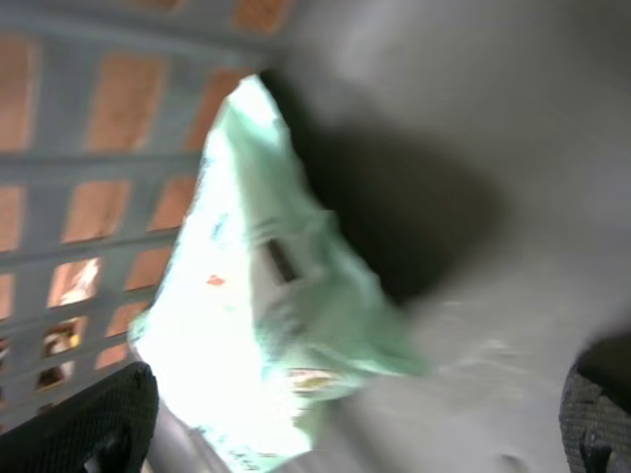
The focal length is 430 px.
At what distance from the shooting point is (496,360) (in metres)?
0.108

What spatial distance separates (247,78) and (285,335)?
0.075 m

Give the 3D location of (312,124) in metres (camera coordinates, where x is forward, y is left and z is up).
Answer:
(0.132, 0.001, 0.035)

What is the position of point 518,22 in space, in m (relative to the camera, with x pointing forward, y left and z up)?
(0.088, -0.044, 0.046)

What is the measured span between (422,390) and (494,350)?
0.029 m

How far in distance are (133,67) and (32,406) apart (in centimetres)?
17.6

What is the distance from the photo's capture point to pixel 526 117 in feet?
0.298

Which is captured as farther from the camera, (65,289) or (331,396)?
(65,289)

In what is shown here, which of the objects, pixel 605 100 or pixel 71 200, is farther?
pixel 71 200

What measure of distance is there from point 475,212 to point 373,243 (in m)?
0.033

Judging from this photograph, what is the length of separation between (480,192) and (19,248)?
0.434 feet

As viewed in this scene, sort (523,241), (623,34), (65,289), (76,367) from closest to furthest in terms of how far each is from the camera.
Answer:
(623,34) → (523,241) → (65,289) → (76,367)

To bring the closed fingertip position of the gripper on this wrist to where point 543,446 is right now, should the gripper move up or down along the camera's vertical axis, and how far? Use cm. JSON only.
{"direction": "down", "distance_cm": 2.0}

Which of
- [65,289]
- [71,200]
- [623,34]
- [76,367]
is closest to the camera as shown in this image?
[623,34]

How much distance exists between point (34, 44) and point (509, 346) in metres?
0.127

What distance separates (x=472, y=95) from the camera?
0.321 feet

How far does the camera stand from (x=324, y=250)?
0.112m

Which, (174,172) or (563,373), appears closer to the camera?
(563,373)

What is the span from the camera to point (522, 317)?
101mm

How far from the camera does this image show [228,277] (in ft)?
0.380

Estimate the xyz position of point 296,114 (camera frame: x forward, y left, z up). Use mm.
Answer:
(135, 6, 38)

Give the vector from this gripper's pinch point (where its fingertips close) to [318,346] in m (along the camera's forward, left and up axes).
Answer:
(0.008, 0.007, 0.008)

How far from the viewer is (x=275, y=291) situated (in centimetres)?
10.6

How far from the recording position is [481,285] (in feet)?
0.350

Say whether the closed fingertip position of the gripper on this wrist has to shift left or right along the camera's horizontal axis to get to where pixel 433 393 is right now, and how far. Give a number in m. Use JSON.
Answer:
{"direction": "right", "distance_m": 0.027}

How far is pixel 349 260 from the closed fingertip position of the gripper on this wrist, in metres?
0.034

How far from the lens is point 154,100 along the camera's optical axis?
117 mm
